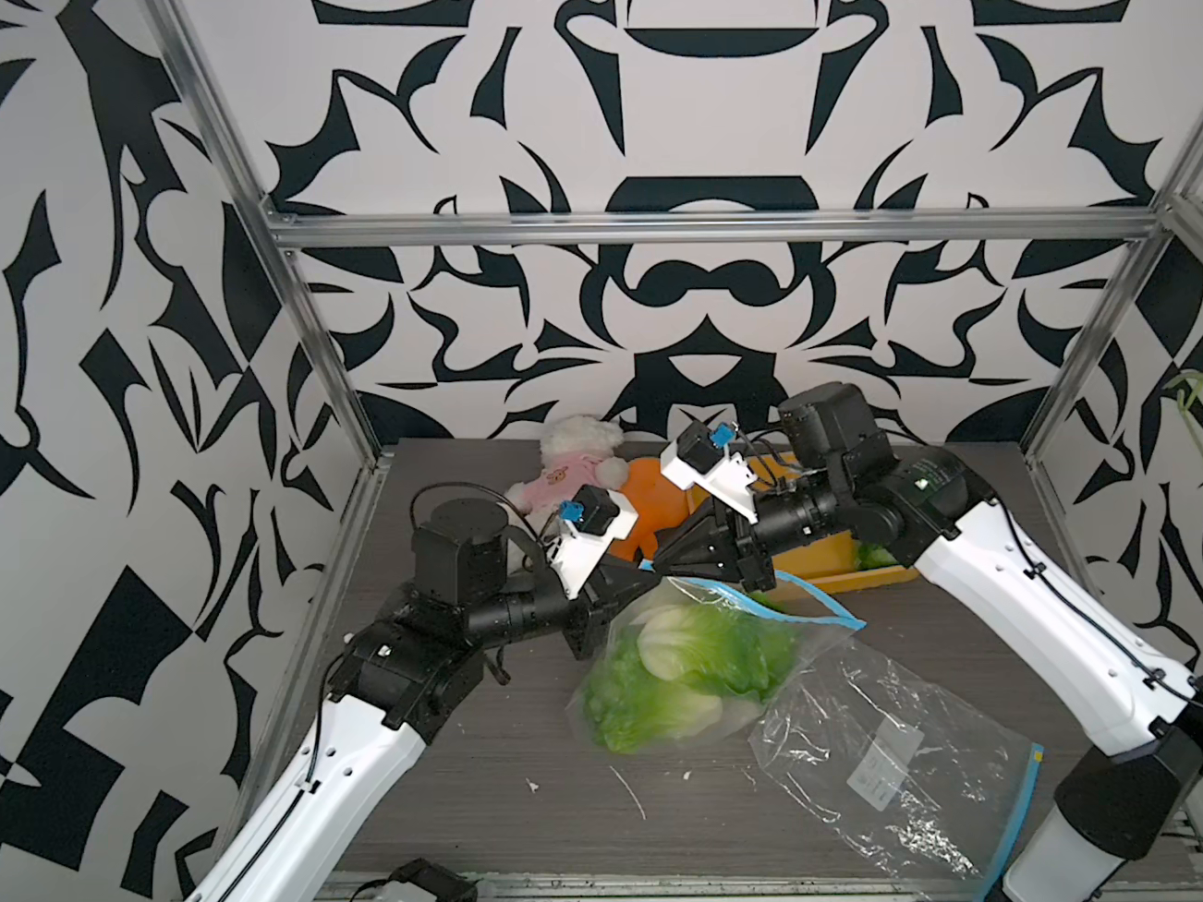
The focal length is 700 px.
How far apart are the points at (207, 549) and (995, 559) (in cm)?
87.9
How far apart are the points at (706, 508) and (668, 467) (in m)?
0.072
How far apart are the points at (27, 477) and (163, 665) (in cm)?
25.5
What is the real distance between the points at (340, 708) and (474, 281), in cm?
73.3
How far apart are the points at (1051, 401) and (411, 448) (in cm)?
110.9
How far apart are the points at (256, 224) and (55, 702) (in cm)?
62.8
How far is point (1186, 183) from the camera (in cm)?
89.9
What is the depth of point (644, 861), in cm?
80.9
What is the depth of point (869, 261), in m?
1.014
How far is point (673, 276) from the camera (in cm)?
102.8
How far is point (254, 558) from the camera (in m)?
0.948
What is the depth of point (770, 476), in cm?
57.4
